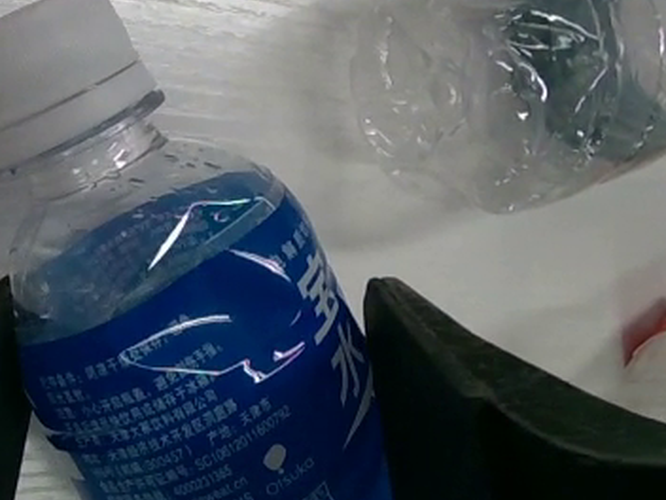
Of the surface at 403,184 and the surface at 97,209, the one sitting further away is the surface at 403,184.
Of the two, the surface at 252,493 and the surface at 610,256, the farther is the surface at 610,256.
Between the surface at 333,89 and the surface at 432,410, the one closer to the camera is the surface at 432,410.
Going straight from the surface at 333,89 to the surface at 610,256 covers thirteen centimetres.
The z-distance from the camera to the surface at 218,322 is eleven centimetres.
